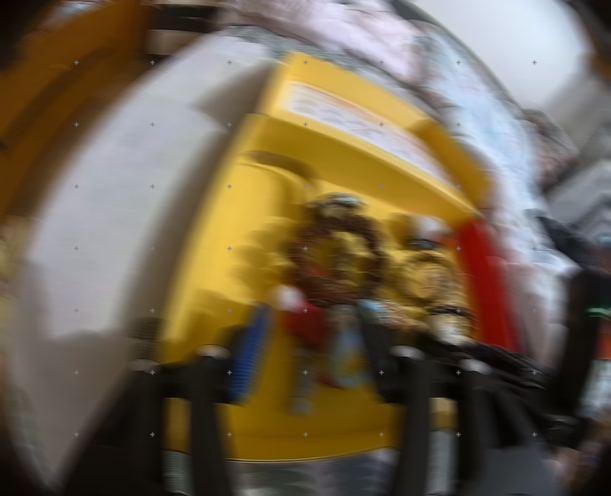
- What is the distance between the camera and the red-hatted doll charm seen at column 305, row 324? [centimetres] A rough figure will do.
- As far as I can tell, the red-hatted doll charm seen at column 305, row 324 is 14cm from the camera.
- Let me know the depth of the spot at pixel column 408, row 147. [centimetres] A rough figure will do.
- Looking through the camera, the spot at pixel column 408, row 147 is about 31cm away.
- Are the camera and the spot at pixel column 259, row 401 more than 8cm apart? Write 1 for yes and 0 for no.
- 1
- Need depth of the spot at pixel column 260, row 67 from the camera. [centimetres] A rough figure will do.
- The distance between the camera and the spot at pixel column 260, row 67 comes out to 31cm.
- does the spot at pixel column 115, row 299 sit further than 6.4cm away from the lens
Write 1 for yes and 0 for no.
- 1
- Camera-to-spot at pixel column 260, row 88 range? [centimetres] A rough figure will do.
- The spot at pixel column 260, row 88 has a depth from the camera of 28cm.
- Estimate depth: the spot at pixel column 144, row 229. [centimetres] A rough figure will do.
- Measured from the camera, the spot at pixel column 144, row 229 is 15cm away.
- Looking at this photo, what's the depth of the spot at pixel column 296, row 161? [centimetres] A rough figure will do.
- The distance between the lens and the spot at pixel column 296, row 161 is 22cm.
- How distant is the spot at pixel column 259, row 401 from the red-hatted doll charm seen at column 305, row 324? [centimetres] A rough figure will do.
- Measured point to point, the red-hatted doll charm seen at column 305, row 324 and the spot at pixel column 259, row 401 are 6cm apart.
